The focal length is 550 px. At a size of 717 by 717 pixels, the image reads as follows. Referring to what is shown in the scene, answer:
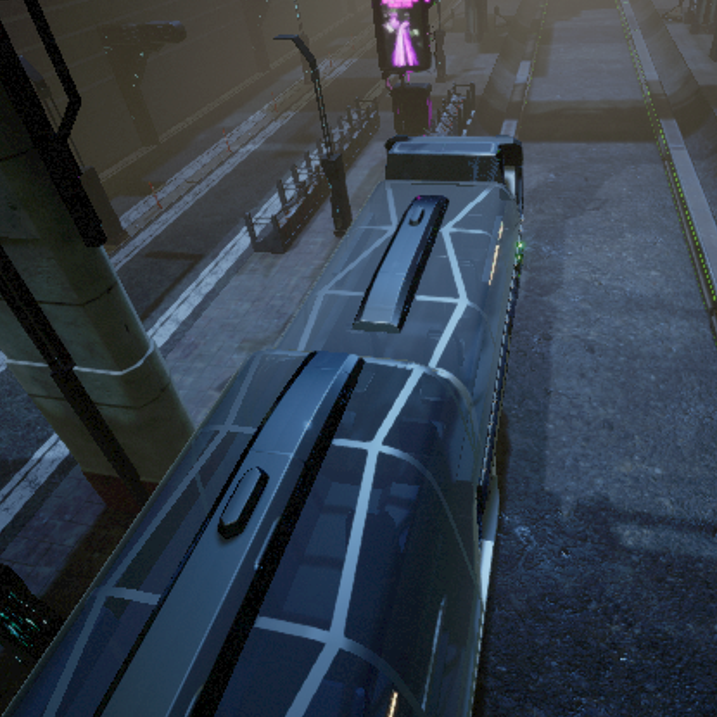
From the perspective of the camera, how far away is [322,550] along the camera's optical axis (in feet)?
19.7

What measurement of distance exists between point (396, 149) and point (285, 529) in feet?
24.8

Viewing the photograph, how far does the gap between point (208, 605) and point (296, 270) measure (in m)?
13.1

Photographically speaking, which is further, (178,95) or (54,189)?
(178,95)

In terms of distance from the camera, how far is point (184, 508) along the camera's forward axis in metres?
9.82

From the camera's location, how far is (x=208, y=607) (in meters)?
3.54

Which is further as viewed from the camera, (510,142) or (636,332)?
(636,332)

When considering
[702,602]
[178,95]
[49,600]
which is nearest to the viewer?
[702,602]

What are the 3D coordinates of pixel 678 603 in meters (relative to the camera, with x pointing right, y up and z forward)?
(5.22, -3.97, 8.78)

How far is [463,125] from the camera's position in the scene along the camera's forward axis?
22.4 m

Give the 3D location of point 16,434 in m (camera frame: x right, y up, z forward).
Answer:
(-7.10, -1.53, 12.67)

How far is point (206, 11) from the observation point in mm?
28876

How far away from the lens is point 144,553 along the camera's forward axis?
9976 mm

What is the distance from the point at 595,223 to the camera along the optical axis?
57.9 feet

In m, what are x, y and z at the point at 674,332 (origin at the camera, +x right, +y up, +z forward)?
(8.09, 0.67, 13.29)

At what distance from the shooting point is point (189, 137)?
85.6 feet

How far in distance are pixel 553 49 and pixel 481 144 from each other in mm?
32457

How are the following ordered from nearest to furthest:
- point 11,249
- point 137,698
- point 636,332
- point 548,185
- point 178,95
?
point 137,698, point 11,249, point 636,332, point 548,185, point 178,95

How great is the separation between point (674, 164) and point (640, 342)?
9.57 metres

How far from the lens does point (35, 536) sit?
34.9 ft

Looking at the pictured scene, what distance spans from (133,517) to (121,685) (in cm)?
779

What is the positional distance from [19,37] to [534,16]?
1400 inches

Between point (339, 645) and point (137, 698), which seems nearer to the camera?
point (137, 698)
